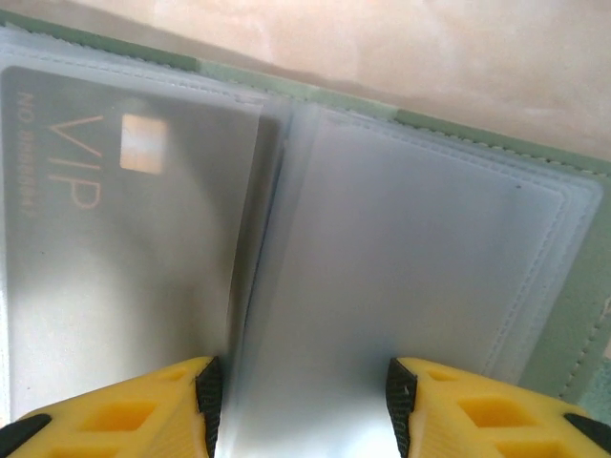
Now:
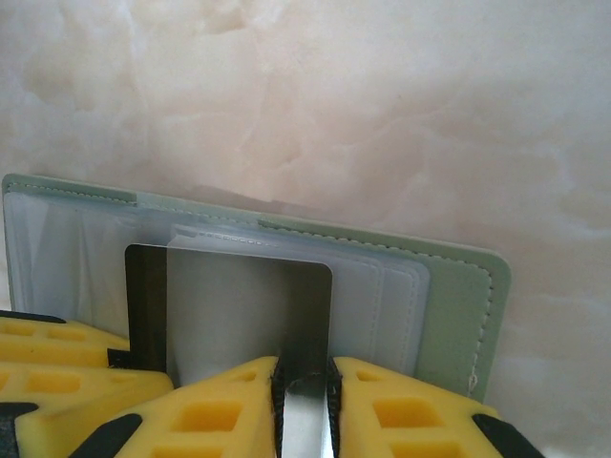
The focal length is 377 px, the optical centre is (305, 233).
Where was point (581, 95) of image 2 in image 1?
out of view
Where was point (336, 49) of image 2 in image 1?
out of view
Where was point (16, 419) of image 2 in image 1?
out of view
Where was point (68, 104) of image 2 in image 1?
out of view
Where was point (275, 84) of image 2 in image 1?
out of view
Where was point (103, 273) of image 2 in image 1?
out of view
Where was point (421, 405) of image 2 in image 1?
on the gripper
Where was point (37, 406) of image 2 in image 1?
out of view
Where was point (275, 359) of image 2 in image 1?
on the gripper
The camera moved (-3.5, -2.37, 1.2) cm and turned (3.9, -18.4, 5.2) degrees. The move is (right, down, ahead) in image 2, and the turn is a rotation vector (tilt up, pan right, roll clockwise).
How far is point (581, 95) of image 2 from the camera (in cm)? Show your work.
In image 1: out of view, so can't triangulate
Estimated depth ≈ 6.7 cm
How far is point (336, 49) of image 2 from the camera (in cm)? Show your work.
In image 1: out of view, so can't triangulate
Estimated depth ≈ 8.3 cm
